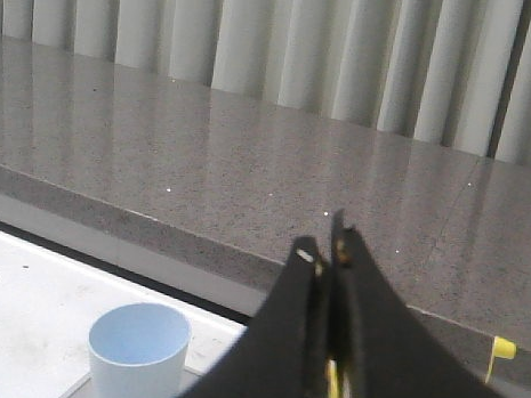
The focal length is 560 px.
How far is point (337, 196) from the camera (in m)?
0.811
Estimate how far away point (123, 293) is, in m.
0.680
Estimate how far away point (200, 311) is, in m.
0.667
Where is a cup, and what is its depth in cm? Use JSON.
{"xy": [137, 341], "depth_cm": 45.6}
